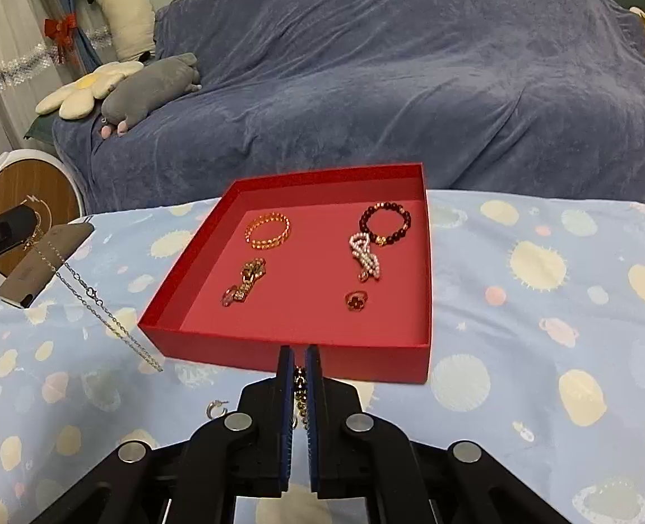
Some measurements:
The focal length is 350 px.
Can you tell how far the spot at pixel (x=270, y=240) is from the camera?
385 millimeters
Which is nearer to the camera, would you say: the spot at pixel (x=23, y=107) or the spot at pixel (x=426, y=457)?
The spot at pixel (x=426, y=457)
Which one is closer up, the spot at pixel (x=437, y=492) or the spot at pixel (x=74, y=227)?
The spot at pixel (x=437, y=492)
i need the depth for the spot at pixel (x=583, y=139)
618 millimeters
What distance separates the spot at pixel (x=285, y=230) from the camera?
394 millimeters
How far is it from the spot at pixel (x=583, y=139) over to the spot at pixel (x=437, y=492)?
891 millimeters
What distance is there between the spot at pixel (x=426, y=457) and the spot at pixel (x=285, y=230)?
339 millimeters
